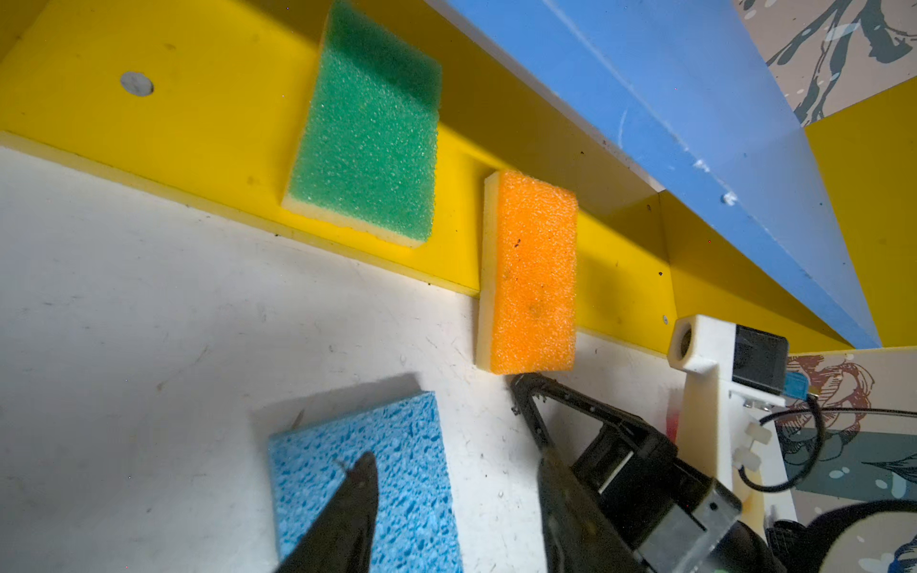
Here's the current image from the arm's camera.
1. In the camera's view, which way would the orange sponge at (527, 327) need to slide to line up with the green sponge at (361, 180): left or right?
left
2. Sweeping the orange sponge at (527, 327) farther from the green sponge at (361, 180): fingers go on which side of the orange sponge at (527, 327), right or left, in the camera view?
left
